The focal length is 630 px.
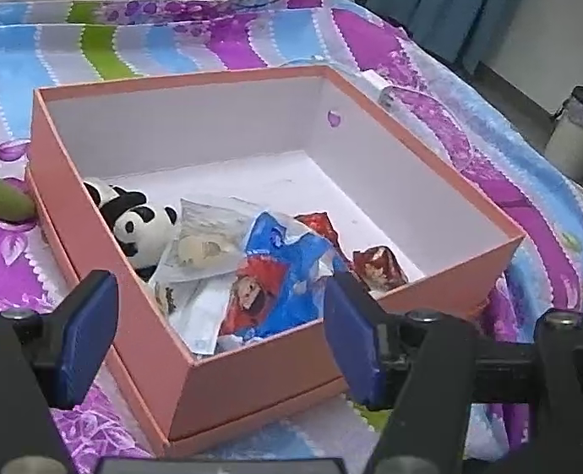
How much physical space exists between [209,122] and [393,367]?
1.918 feet

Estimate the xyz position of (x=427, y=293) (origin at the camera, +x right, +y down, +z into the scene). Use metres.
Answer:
(0.106, 0.046, 0.489)

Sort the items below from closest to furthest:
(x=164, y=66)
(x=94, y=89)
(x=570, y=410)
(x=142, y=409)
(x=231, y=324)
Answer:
(x=570, y=410) → (x=142, y=409) → (x=231, y=324) → (x=94, y=89) → (x=164, y=66)

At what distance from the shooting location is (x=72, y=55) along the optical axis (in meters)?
0.771

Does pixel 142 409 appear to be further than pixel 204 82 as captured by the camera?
No

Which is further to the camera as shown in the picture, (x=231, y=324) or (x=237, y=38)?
(x=237, y=38)

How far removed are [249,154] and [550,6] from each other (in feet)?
6.919

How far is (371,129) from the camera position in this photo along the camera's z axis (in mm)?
681

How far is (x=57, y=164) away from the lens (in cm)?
47.6

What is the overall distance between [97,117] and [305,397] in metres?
0.319

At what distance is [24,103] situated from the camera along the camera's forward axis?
670 millimetres

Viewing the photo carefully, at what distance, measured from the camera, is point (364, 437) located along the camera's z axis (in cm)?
49.4

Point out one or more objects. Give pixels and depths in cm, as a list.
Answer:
- blue packet (275, 285): 51.6 cm
- box (444, 192): 61.8 cm
- panda (140, 224): 52.0 cm

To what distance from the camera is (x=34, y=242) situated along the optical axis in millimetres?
539

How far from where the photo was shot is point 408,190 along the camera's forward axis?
2.157 ft

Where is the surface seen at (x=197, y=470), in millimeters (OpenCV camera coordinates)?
(-10, 26, 65)

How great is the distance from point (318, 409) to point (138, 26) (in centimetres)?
57.6

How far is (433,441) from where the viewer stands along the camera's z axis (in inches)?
2.84
